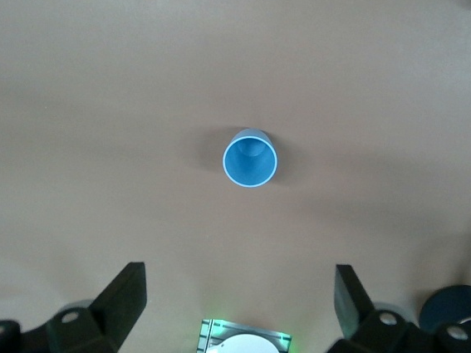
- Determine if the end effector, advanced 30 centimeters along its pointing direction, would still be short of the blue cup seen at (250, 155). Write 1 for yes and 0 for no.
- 1
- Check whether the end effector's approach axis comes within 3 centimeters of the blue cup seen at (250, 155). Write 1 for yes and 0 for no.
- 1
